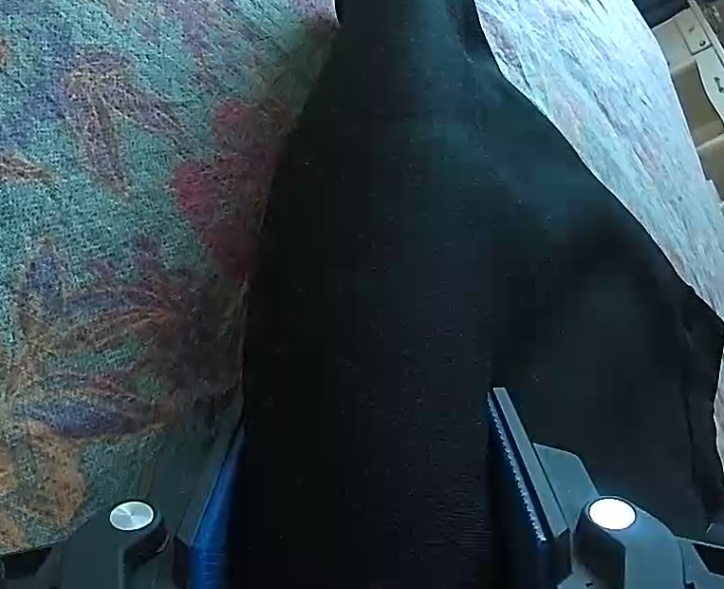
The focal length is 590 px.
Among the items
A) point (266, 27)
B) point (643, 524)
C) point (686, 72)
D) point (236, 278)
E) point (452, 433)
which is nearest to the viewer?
point (643, 524)

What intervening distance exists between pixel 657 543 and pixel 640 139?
0.73m

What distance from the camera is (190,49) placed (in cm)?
13.9

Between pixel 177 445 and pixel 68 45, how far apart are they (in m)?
0.09

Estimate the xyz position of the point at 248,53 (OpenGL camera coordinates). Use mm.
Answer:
(-33, 70, -157)

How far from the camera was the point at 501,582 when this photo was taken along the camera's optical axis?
9.0 cm

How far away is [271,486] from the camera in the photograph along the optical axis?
0.311 ft

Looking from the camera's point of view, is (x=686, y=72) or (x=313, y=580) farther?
(x=686, y=72)

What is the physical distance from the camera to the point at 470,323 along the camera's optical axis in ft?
0.38

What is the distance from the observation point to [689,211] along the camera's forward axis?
0.80 meters

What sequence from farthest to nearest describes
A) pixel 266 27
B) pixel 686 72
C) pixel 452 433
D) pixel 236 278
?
pixel 686 72 > pixel 266 27 > pixel 236 278 > pixel 452 433

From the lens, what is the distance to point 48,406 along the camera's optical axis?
0.291 ft

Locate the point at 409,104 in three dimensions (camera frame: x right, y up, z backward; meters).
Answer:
(0.011, 0.045, -0.134)

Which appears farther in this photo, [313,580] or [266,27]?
[266,27]

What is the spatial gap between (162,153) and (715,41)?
2.94 metres

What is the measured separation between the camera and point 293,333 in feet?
0.35

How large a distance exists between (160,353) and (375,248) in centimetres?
4.7

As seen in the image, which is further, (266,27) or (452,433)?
(266,27)

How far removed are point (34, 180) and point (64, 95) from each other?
2.3 centimetres

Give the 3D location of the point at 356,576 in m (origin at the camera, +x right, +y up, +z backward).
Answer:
(-0.001, -0.046, -0.086)

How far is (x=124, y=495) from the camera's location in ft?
0.31

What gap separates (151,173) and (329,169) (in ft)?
0.13

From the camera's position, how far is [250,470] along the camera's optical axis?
0.320 feet
